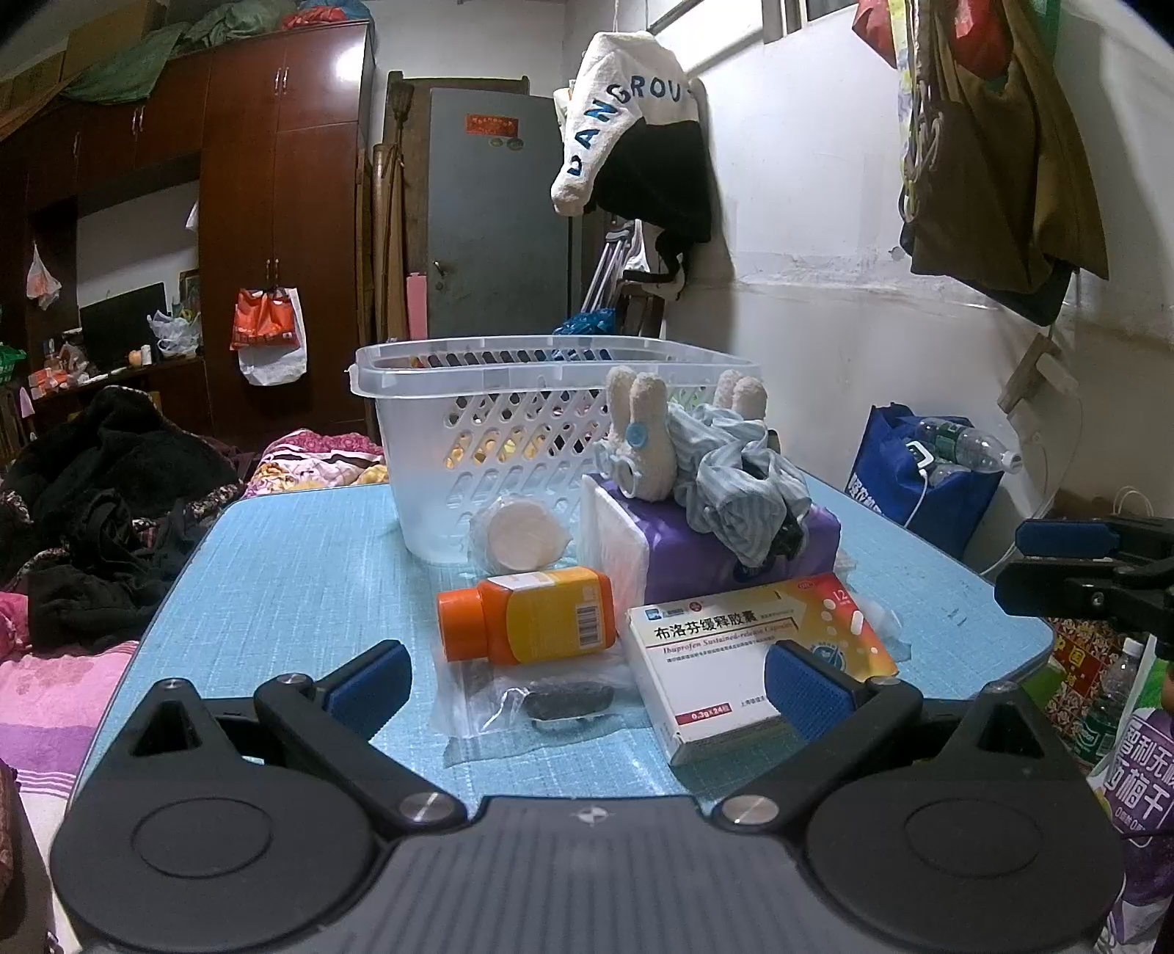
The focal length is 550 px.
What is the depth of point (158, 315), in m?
1.893
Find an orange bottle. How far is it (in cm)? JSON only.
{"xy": [536, 617], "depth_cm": 23.9}
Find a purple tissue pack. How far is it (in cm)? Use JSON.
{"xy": [719, 551], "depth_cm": 24.8}
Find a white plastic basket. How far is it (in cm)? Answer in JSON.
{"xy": [513, 412], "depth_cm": 31.6}
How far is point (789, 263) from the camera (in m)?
1.101
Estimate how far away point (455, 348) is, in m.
0.445
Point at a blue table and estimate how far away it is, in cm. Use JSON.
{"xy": [293, 558], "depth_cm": 34.5}
